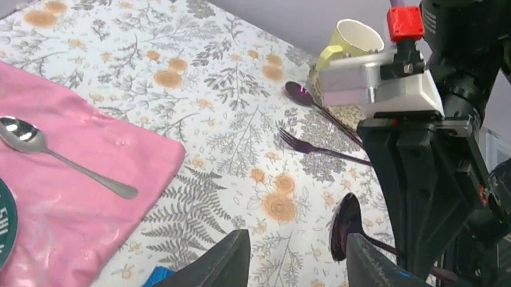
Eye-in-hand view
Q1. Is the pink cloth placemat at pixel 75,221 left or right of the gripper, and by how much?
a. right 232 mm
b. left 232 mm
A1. b.

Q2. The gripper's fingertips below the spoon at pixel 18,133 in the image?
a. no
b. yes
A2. b.

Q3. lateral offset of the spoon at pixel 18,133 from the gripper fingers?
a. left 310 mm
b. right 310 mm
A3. a.

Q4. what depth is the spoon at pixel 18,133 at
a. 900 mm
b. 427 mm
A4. b.

